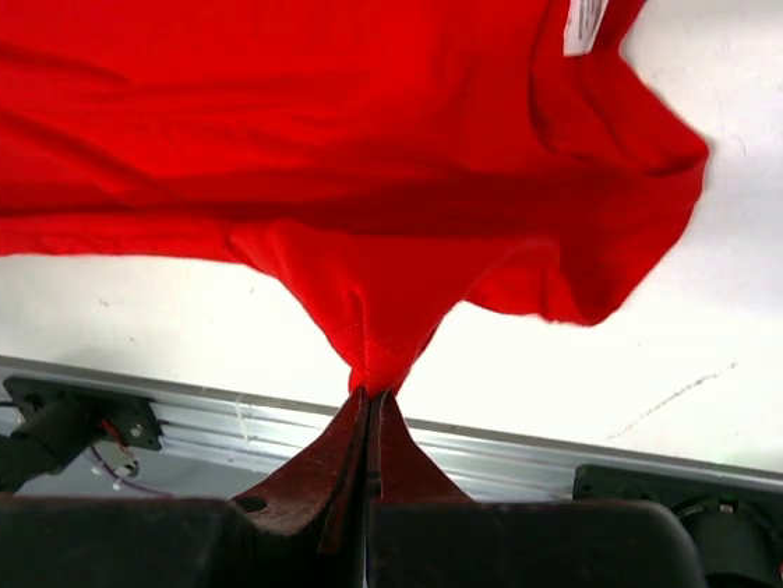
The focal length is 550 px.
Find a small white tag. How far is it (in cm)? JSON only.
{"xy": [578, 45], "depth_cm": 23.9}
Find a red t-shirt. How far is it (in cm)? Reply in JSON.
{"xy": [406, 159], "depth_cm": 31.4}
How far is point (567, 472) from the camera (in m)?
0.421
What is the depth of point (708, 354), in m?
0.329
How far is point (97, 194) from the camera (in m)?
0.410
